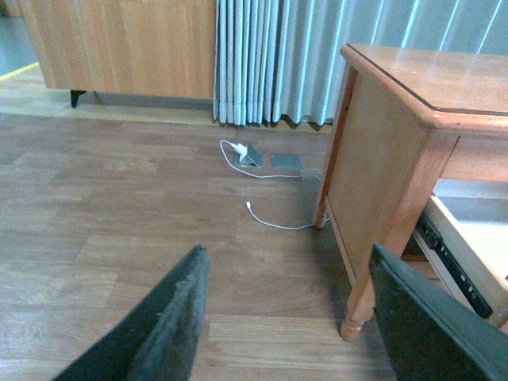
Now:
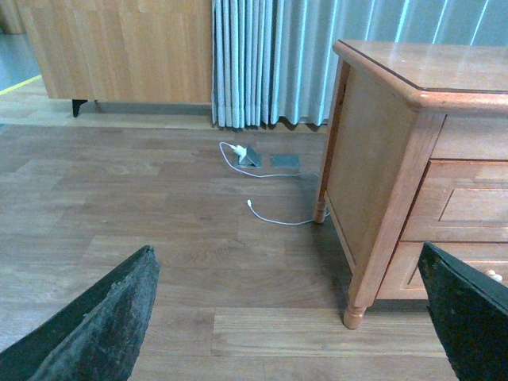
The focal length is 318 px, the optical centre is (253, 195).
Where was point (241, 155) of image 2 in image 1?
[242, 154]
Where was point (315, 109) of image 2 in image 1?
[318, 108]
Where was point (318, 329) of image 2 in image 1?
[315, 339]
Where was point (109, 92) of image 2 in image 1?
[109, 84]
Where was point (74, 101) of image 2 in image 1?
[72, 91]
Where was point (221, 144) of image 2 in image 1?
[222, 142]
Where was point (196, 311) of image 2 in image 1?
hidden
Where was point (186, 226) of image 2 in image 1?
[183, 227]
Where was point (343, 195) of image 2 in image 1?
[345, 204]
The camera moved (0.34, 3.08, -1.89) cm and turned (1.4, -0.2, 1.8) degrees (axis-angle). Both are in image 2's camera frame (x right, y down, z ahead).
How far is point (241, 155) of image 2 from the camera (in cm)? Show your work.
Same point in image 1: (242, 154)
Lens distortion: small
With the camera's turn undone = (242, 154) rotated by (-1.4, 0.2, -1.8) degrees = (242, 162)
Disparity in y = 162 - 155 = 7 px, too small to triangulate
Depth ≈ 132.8 cm
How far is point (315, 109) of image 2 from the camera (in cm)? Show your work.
Same point in image 1: (318, 108)
Lens distortion: small
With the camera's turn undone = (318, 108) rotated by (-1.4, 0.2, -1.8) degrees = (316, 114)
Disparity in y = 114 - 109 = 5 px, too small to triangulate
Depth ≈ 161.2 cm
